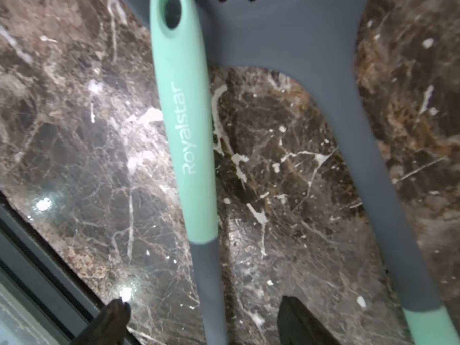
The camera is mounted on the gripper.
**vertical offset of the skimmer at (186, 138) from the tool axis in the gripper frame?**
6.2 cm up

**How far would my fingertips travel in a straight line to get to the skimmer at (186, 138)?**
6.7 cm

